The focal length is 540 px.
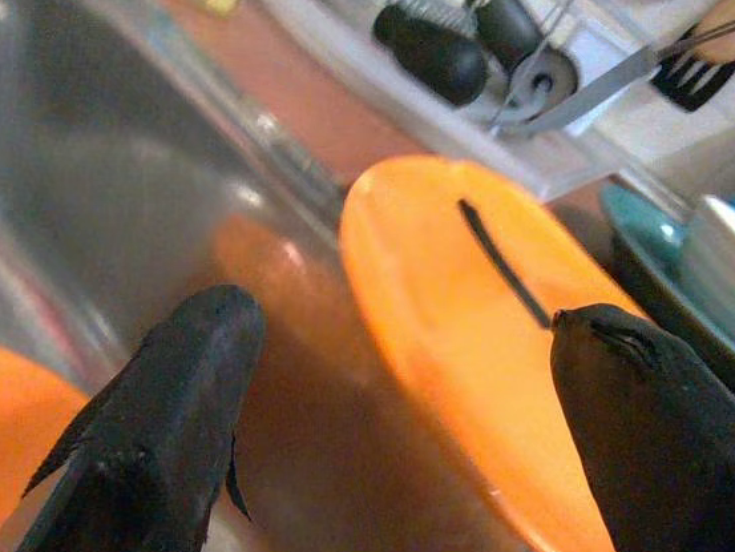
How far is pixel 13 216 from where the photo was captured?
0.285 m

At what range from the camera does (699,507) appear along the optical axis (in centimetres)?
6.4

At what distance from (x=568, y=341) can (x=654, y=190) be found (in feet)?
2.037

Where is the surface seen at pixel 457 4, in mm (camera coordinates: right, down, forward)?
(88, -263, 519)

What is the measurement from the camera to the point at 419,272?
20.4cm

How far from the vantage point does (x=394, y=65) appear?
32.8 cm

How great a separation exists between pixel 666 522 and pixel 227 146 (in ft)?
0.624

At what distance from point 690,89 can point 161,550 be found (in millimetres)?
713

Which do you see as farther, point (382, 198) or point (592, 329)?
point (382, 198)

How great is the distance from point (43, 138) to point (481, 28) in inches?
16.29

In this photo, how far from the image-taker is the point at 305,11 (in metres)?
0.347

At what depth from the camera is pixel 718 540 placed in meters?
0.062

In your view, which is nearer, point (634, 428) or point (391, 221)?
point (634, 428)

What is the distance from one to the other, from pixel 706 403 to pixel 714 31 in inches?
25.05

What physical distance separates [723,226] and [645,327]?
0.910 feet

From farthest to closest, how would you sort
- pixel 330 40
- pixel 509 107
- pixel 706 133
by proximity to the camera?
pixel 706 133 → pixel 509 107 → pixel 330 40

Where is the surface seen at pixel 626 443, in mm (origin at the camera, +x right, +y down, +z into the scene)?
(38, 24, 78)

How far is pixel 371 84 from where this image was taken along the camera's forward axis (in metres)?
0.320

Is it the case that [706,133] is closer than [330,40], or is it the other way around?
[330,40]

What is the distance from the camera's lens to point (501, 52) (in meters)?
0.517

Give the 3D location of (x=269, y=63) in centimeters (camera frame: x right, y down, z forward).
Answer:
(-5.5, -12.0, 30.2)

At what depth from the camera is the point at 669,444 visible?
6.9 cm

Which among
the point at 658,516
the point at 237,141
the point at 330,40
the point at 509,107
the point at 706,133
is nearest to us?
the point at 658,516
